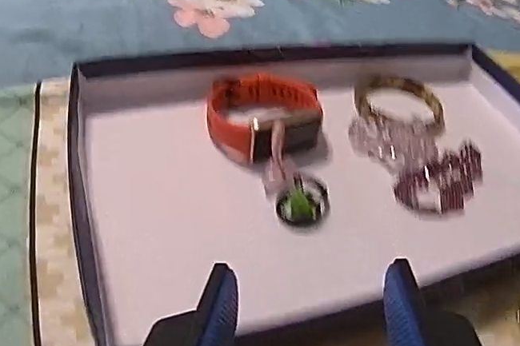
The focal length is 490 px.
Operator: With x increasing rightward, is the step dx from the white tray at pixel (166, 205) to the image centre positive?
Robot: yes
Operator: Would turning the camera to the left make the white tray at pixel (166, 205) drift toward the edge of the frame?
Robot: no
